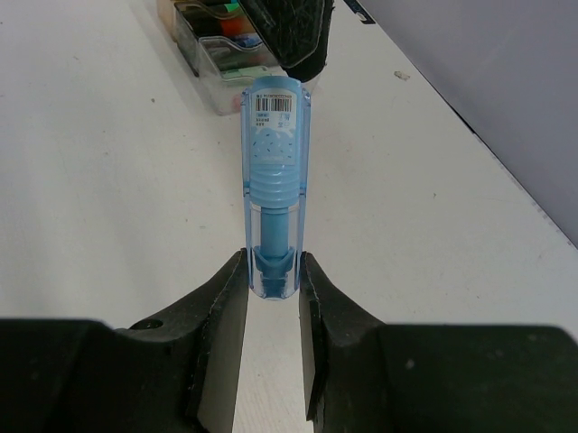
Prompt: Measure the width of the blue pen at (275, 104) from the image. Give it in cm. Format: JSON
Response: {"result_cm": 2.4}

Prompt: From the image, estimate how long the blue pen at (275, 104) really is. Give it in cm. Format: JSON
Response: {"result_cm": 8.5}

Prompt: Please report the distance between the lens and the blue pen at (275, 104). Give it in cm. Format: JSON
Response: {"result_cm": 12.8}

